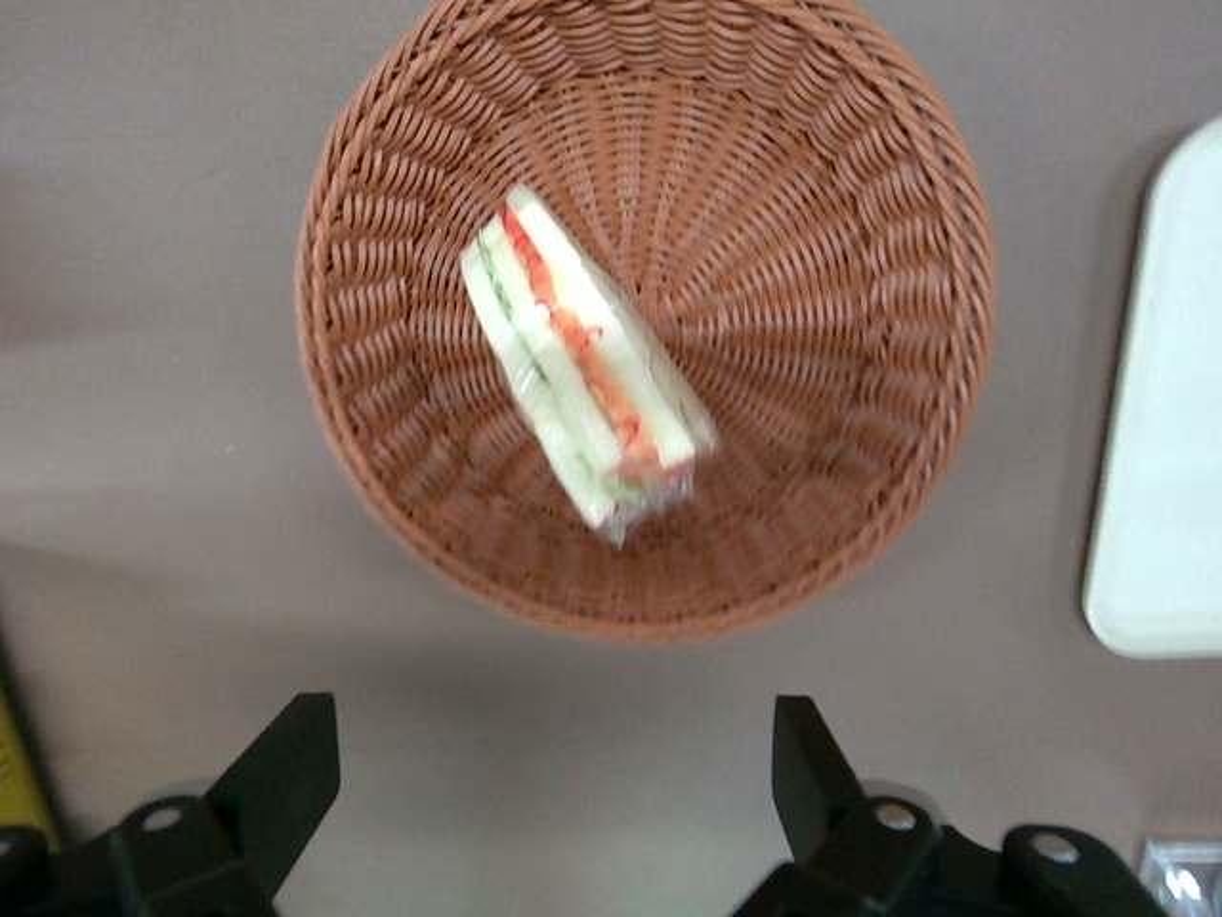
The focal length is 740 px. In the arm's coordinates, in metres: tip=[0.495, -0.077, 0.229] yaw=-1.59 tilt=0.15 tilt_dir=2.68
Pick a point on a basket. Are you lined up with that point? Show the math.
Basket: at (749, 157)
Where the gripper would land: (598, 532)
Error right in the picture ≈ 0.060 m
Error up in the picture ≈ 0.130 m
Picture right, in the arm's axes = (cos(yaw), sin(yaw)) = (cos(-1.59), sin(-1.59)) = (-0.019, -1.000)
Picture up, in the arm's axes = (-sin(yaw), cos(yaw)) = (1.000, -0.019)
Move = error right · picture right + error up · picture up = 0.060 · (-0.019, -1.000) + 0.130 · (1.000, -0.019) = (0.129, -0.062) m
Target = tip + move = (0.495, -0.077) + (0.129, -0.062) = (0.624, -0.139) m
Length of the move = √(0.129² + (-0.062)²) = 0.143 m
Lined up (within 0.02 m)? 0.143 ≥ 0.02, so no
